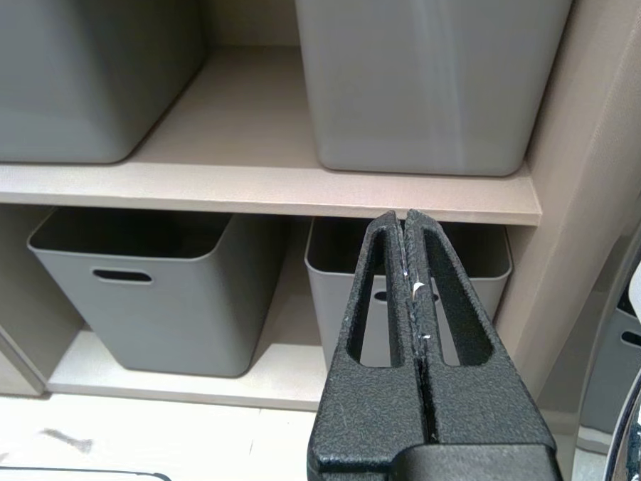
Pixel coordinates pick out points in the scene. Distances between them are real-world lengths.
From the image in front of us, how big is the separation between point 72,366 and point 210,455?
0.299 metres

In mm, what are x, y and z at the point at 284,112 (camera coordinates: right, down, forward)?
(-47, -173, 633)

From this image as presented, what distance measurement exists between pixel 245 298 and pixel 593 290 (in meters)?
0.492

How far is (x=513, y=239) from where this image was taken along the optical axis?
555 mm

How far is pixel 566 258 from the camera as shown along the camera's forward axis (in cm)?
42.8

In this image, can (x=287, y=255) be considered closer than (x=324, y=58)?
No

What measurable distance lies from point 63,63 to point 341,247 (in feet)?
1.393

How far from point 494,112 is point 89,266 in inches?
20.99

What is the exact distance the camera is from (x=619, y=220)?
0.385 metres

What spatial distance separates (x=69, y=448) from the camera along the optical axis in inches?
30.48

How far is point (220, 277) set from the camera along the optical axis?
2.088 ft

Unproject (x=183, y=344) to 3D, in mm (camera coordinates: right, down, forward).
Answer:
(-208, 160, 735)

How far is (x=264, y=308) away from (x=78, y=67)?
487 millimetres

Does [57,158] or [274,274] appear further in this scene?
[274,274]

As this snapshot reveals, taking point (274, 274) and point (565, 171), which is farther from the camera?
point (274, 274)

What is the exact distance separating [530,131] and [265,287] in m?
0.524

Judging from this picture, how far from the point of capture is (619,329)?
11.89 inches

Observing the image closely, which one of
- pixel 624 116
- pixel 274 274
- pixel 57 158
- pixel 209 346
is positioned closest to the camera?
pixel 624 116

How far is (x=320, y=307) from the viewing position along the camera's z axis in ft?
2.014

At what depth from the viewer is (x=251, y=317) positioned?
76.9 cm

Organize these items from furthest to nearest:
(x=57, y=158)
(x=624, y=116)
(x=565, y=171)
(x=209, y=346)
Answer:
(x=209, y=346) → (x=57, y=158) → (x=565, y=171) → (x=624, y=116)

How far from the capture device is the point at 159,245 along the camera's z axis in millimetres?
938

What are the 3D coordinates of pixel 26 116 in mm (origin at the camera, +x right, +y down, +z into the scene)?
(-310, -132, 519)
